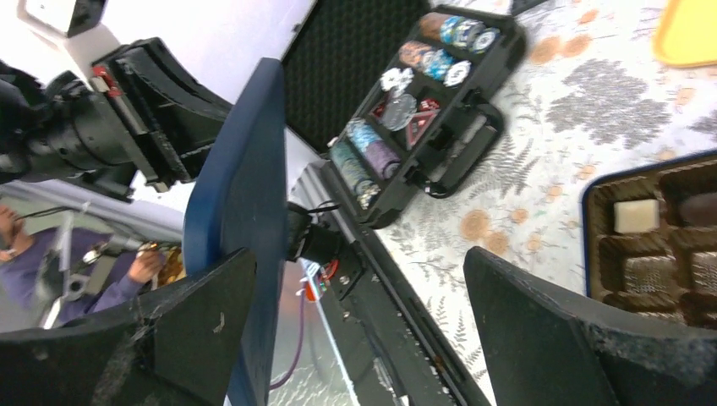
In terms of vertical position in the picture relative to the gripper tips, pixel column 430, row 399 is further down.
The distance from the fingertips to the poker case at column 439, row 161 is 38.2 centimeters.
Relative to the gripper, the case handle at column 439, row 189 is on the right.
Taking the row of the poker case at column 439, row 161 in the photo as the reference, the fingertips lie below it.
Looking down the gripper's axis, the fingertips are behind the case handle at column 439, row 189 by 24.1 centimeters.
